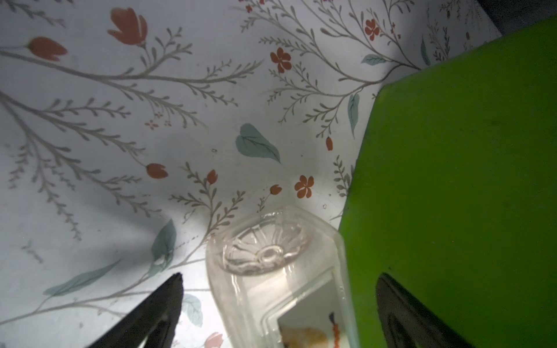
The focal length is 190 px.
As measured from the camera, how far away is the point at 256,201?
0.128 meters

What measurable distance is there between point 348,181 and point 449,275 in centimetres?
8.3

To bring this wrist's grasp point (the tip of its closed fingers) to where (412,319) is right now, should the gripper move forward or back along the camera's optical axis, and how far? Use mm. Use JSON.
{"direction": "back", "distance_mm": 25}

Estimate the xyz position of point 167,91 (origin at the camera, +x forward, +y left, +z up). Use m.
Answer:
(0.102, 0.058, 0.040)

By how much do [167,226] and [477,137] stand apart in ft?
0.541

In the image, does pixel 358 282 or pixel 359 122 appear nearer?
pixel 358 282

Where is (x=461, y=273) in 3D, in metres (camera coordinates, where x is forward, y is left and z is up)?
(0.087, -0.082, -0.042)

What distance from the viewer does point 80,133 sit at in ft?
0.290

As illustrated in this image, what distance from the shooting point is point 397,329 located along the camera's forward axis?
81mm

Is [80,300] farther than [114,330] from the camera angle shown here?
Yes

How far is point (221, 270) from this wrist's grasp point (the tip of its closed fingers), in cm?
4.4

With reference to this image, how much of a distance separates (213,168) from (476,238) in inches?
5.20

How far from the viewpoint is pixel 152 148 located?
0.101 metres

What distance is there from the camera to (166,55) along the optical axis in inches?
3.94

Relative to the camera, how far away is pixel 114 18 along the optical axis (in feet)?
0.296

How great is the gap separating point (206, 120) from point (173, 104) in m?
0.018

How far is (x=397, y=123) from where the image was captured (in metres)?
0.139

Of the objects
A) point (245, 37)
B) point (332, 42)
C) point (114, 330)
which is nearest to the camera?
point (114, 330)

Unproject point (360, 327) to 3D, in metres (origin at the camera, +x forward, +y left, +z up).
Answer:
(0.122, -0.051, -0.089)

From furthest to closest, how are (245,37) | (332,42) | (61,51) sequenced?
1. (332,42)
2. (245,37)
3. (61,51)

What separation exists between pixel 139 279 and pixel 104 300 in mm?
16

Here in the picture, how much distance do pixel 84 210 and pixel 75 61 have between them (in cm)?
6.3

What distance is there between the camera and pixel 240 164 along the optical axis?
12.1cm

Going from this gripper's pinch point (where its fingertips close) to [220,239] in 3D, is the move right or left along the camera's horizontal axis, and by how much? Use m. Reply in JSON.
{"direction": "left", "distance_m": 0.035}

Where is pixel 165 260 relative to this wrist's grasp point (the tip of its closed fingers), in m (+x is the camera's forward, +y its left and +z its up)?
(0.013, 0.061, 0.007)

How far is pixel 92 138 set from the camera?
0.090m
